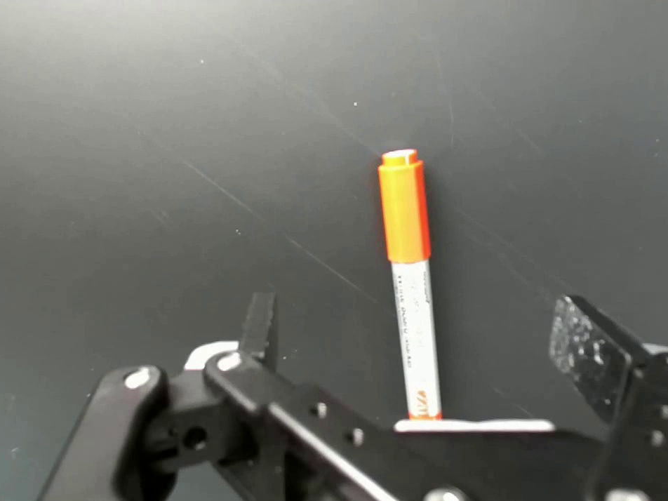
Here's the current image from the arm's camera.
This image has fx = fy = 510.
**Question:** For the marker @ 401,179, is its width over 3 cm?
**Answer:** No

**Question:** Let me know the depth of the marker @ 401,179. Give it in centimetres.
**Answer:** 22.2 cm

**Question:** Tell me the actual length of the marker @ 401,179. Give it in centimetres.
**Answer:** 13.3 cm

